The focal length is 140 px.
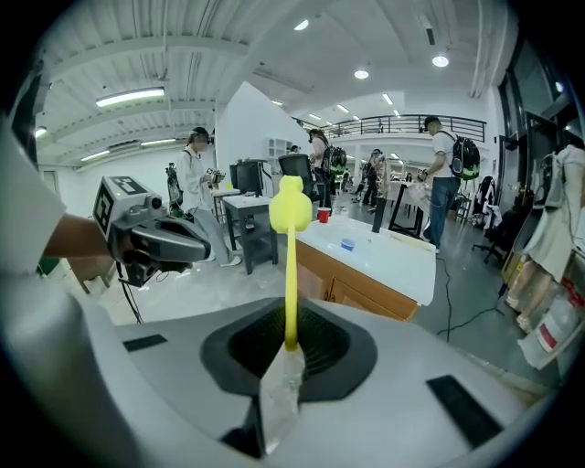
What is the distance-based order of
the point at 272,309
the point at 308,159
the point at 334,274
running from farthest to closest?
the point at 308,159 → the point at 334,274 → the point at 272,309

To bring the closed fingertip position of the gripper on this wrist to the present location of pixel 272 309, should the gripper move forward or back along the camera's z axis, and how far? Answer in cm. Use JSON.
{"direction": "back", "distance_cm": 2.3}

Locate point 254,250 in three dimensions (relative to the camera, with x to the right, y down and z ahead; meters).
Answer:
(-0.457, 0.239, 1.629)

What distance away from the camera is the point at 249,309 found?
0.261 ft

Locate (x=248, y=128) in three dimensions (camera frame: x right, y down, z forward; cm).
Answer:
(-113.4, -264.5, 298.2)

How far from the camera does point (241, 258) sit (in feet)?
5.766

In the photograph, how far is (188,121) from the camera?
2.919 metres

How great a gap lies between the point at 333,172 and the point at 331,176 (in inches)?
3.98

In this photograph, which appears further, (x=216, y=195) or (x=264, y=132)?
(x=264, y=132)

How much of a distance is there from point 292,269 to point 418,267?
0.528 metres

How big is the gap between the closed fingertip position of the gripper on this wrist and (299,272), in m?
0.619

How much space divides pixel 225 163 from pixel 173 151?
8.983 feet

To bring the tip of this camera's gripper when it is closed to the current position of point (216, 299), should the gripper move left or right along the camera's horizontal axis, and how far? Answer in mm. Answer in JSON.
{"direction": "left", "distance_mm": 715}

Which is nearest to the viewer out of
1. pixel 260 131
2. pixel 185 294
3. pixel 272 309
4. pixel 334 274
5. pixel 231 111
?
pixel 272 309

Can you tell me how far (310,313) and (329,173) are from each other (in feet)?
7.086

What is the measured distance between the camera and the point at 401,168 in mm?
4252

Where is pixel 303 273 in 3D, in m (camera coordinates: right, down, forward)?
(0.054, 0.215, 0.678)

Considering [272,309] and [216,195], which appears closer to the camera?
[272,309]

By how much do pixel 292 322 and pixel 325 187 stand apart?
2069 millimetres

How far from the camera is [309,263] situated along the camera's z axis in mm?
613

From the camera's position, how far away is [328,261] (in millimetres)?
514

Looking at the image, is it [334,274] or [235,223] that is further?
[235,223]

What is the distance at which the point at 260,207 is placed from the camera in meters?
1.339

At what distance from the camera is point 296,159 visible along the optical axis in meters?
1.584

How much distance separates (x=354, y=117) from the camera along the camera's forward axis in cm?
477.7

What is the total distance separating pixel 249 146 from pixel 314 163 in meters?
2.119

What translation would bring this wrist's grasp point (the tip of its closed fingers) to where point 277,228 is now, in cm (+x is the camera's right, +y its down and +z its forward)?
(-0.6, -5.6, 1.1)
